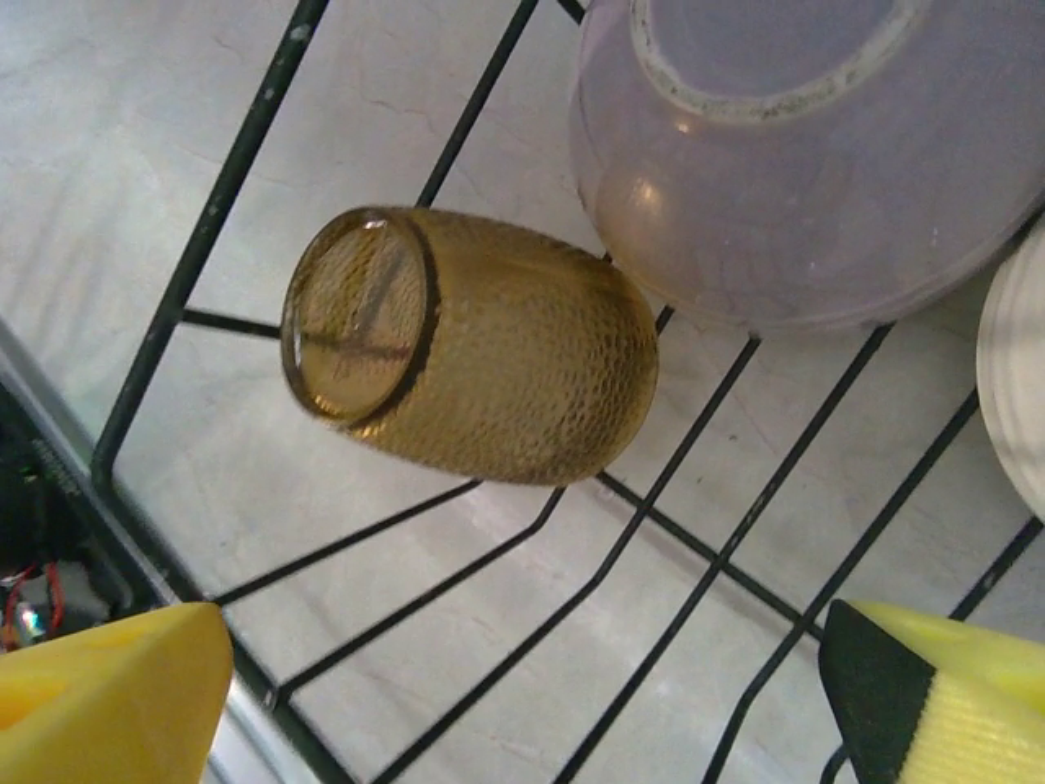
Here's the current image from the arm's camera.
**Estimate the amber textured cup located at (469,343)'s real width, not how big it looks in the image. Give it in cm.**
~5.8 centimetres

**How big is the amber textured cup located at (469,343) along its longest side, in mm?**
~97 millimetres

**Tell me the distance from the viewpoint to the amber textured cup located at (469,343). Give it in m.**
~0.129 metres

